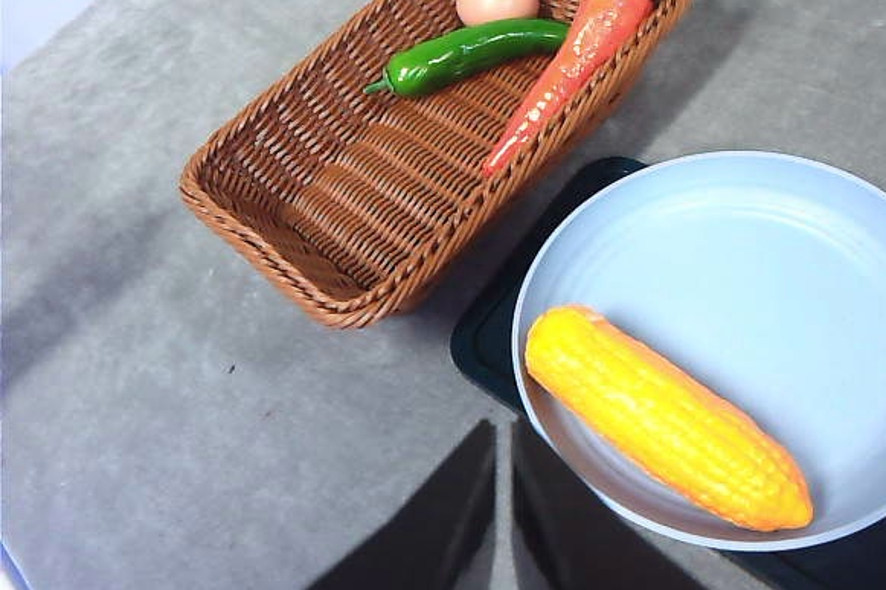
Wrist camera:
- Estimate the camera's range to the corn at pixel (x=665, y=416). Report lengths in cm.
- 28 cm
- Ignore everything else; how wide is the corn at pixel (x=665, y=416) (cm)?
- 4 cm
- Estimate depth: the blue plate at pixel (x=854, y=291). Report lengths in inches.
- 13 in
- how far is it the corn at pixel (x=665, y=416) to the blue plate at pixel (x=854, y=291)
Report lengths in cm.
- 12 cm
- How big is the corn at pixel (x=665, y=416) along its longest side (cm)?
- 14 cm
